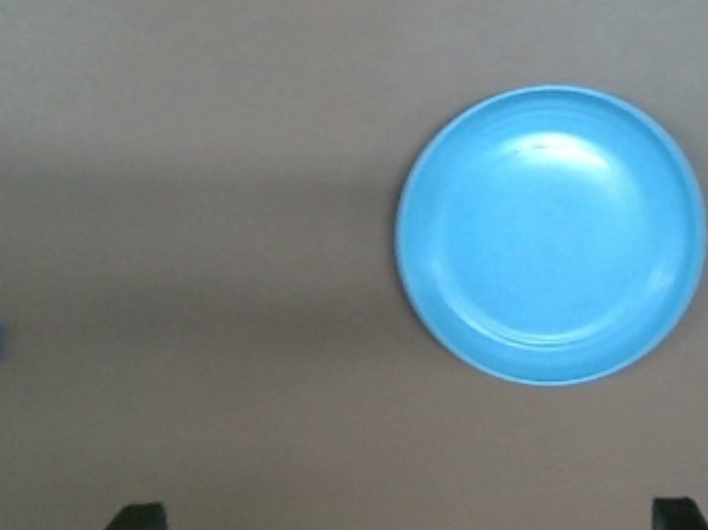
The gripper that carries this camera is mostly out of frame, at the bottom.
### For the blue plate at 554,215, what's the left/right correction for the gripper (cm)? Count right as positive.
+7.3

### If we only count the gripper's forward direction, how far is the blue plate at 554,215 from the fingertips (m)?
0.387

